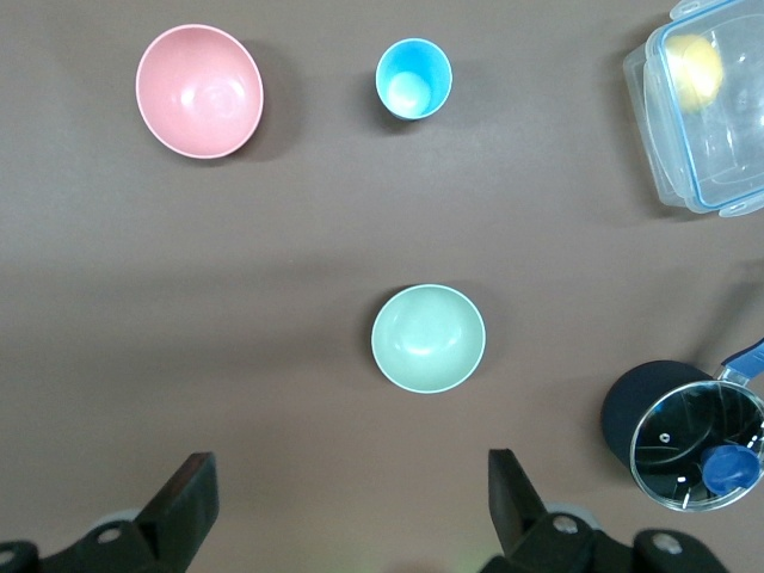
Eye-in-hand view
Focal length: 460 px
What lateral correction lines the TCP up with the green bowl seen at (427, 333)? Measure in cm.
=> right by 7.0
how far do I still have to push forward to be even with the green bowl
Measure in cm. Digits only.
=> 42.9
